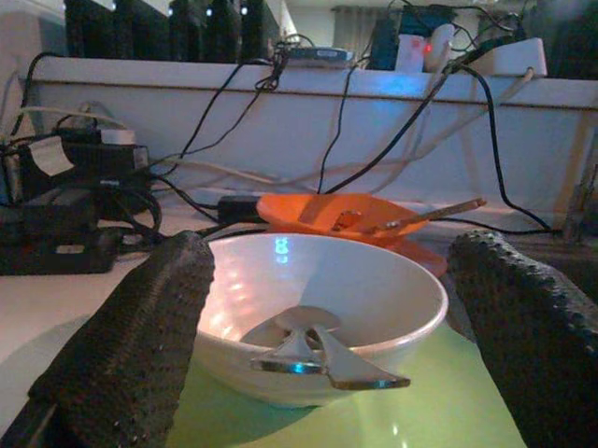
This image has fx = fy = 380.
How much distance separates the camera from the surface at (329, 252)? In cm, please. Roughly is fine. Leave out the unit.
29
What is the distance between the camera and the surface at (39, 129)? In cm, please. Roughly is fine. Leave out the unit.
63
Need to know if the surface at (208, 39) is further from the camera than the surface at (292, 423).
Yep
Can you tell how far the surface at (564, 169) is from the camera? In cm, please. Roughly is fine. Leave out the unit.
58
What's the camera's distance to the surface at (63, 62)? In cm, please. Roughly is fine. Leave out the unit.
60
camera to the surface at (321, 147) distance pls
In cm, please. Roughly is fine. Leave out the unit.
59
